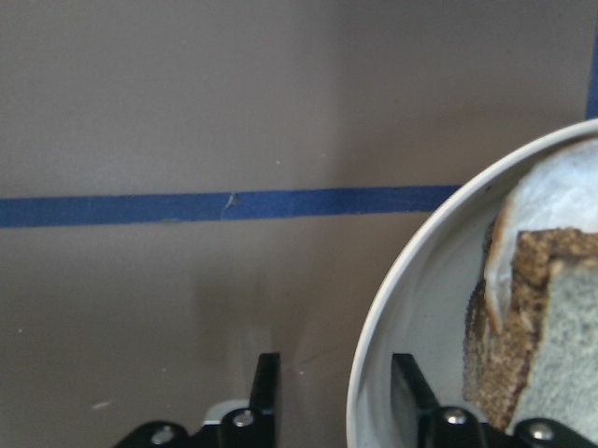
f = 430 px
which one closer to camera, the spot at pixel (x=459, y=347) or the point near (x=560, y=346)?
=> The point near (x=560, y=346)
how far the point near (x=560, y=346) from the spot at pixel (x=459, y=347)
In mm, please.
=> 49 mm
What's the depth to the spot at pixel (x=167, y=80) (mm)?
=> 140 mm
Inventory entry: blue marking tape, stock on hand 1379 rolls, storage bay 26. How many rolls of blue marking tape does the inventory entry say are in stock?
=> 1379 rolls
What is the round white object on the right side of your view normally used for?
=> It is normally used for holding or serving food.
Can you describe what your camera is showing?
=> A white, round-rimmed dish holding something brown, white and grey sits at the right on a brownish-grey surface crossed by a strip of blue tape, with black gripper fingers at the bottom edge.
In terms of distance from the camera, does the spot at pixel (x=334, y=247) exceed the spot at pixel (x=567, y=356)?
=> Yes
